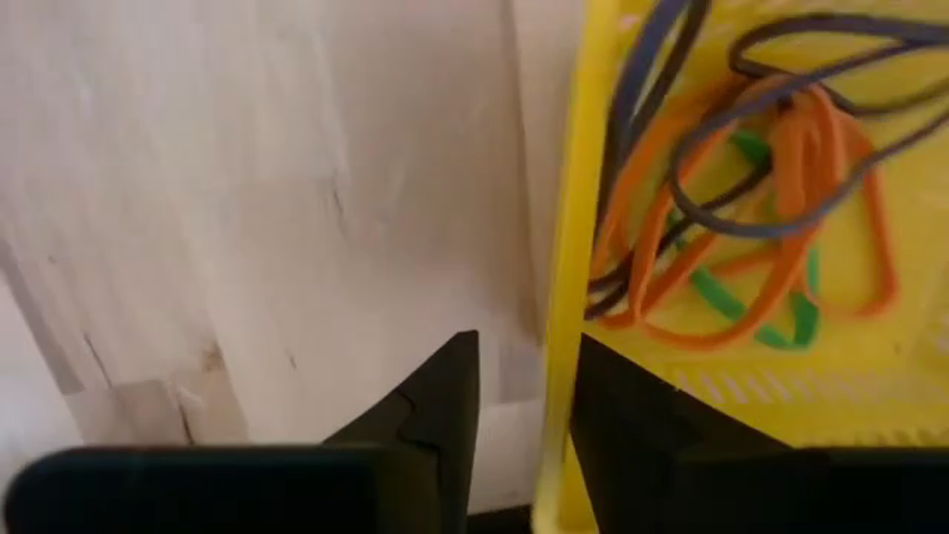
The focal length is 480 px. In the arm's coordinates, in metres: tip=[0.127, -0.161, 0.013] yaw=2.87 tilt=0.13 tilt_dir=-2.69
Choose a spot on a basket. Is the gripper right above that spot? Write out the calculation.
Basket: pixel (854, 392)
Where the gripper would land: (500, 301)
Offset right in the image ≈ 0.118 m
Offset up in the image ≈ -0.033 m
Image right, in the arm's axes = (cos(yaw), sin(yaw)) = (cos(2.87), sin(2.87)) = (-0.963, 0.268)
Image up, in the arm's axes = (-sin(yaw), cos(yaw)) = (-0.268, -0.963)
Move = offset right * image right + offset up * image up = 0.118 * (-0.963, 0.268) + (-0.033) * (-0.268, -0.963) = (-0.105, 0.063) m
Goal = tip + move = (0.127, -0.161) + (-0.105, 0.063) = (0.022, -0.098) m
Length of the move = sqrt((-0.105)^2 + 0.063^2) = 0.122 m
Lined up (within 0.02 m)? 0.122 >= 0.02, so no
